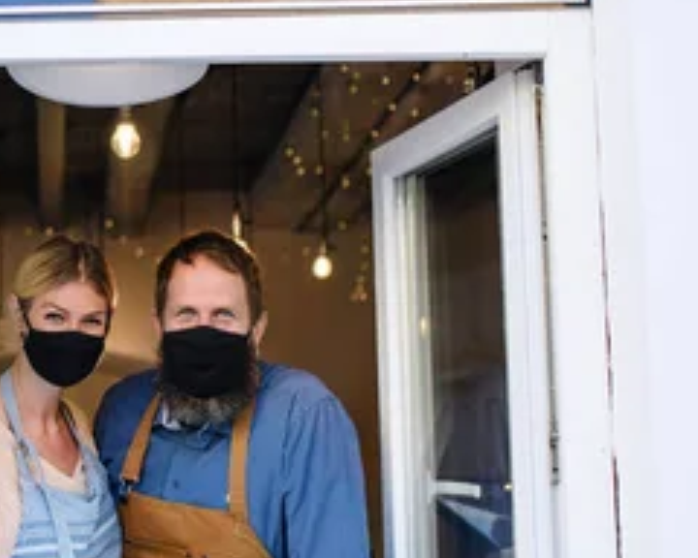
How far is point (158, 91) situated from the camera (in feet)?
13.8

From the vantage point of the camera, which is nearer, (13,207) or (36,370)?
(36,370)

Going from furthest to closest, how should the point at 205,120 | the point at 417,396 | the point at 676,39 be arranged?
the point at 205,120
the point at 417,396
the point at 676,39

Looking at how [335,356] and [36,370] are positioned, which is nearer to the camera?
[36,370]

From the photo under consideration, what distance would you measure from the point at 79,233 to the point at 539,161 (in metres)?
7.85

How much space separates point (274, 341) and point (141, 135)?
2858 millimetres

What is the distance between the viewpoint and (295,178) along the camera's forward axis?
10609 mm

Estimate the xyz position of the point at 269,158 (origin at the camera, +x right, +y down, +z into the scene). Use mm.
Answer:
(-418, -630, 10705)

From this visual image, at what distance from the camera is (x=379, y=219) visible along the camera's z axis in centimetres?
448

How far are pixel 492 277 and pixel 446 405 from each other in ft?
1.45

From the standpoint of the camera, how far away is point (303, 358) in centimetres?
1150

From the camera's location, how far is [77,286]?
4518 mm

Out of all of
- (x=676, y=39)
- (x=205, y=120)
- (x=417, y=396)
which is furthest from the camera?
(x=205, y=120)

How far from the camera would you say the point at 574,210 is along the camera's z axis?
3555 mm

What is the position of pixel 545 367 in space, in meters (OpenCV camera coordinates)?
(0.35, 0.16, 3.69)

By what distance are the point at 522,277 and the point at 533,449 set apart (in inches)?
12.1

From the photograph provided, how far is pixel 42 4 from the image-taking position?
349 cm

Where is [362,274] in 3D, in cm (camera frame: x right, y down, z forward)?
(7, -2, 1111)

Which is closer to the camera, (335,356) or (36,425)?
(36,425)

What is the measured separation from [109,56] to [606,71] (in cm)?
85

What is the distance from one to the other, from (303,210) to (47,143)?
8.96 ft

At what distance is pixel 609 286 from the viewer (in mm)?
3513

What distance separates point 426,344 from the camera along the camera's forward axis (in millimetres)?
4332
